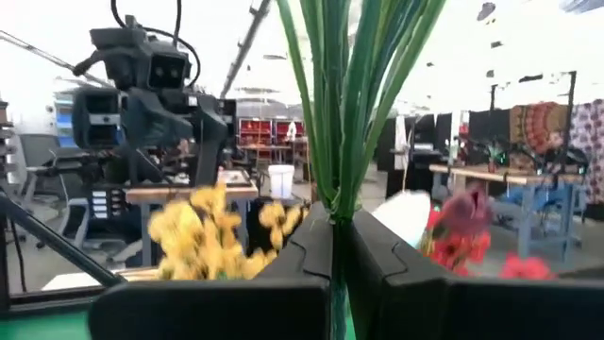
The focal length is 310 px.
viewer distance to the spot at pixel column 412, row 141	3912 millimeters
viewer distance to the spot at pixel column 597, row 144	3099 millimeters
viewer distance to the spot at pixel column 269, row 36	4208 millimeters
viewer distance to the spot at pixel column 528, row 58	3511 millimeters
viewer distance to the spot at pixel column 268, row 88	4740 millimeters
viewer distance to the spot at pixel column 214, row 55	4163 millimeters
